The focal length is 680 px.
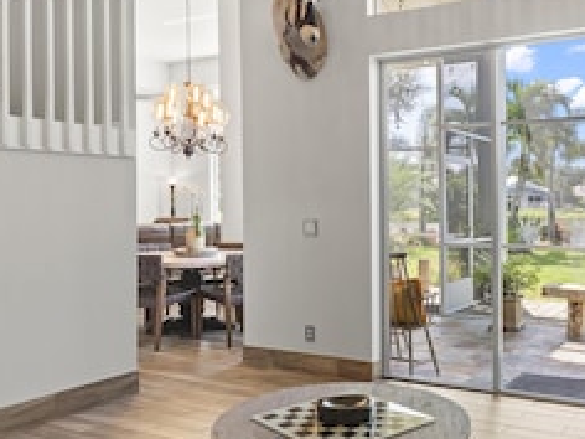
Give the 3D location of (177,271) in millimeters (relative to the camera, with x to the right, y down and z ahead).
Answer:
(-994, 470, 6383)

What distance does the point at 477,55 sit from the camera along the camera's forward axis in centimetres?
440

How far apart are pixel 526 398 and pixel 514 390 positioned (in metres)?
0.12

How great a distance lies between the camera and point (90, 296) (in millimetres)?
4471

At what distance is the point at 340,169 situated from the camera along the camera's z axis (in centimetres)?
488

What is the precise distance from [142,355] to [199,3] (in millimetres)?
5578

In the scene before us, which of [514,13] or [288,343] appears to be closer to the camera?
[514,13]

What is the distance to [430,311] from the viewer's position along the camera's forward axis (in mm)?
4717

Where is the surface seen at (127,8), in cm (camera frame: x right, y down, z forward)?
(-106, -140, 474)

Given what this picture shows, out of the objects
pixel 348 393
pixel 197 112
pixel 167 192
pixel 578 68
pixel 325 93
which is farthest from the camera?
pixel 167 192

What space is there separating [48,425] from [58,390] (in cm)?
23

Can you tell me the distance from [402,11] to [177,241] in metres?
4.63

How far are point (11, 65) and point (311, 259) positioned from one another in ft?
7.62

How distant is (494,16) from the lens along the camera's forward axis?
13.8 feet

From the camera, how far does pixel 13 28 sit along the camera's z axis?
4617 millimetres

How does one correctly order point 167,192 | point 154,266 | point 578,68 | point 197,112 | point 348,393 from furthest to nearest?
1. point 167,192
2. point 197,112
3. point 154,266
4. point 578,68
5. point 348,393

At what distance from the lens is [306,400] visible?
2.74m

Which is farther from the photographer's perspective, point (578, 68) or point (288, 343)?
point (288, 343)

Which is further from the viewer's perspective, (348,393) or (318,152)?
(318,152)

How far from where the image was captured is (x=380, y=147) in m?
4.86

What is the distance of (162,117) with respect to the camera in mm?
7365

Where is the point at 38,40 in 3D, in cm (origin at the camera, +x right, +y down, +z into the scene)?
(-154, -111, 450)

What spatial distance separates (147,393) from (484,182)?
2.61 metres
